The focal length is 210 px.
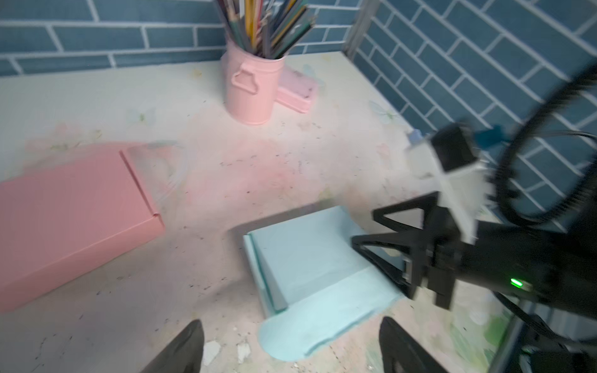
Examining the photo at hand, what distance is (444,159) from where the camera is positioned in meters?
0.18

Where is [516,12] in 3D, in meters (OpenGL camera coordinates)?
(0.425, 0.316, -0.469)

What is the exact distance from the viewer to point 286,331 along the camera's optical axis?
17.4cm

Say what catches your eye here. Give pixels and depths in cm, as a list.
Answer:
- light blue paper box [306,260]: 23.4 cm

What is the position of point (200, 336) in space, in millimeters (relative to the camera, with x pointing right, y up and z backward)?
(-40, -58, -82)

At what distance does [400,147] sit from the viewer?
540 millimetres

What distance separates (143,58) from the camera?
426 millimetres

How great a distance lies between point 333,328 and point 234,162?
0.898ft

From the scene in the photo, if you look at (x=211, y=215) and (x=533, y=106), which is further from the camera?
(x=533, y=106)

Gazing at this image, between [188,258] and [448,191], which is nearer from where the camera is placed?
[448,191]

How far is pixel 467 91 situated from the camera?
0.56 meters

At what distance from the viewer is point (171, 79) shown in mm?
412

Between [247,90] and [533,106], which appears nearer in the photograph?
[247,90]

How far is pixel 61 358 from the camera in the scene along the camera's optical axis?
0.585 ft

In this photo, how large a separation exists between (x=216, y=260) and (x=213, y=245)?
19 millimetres

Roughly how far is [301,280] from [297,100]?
1.181ft

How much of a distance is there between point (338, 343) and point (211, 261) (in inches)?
7.54

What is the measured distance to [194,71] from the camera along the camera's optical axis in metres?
0.44
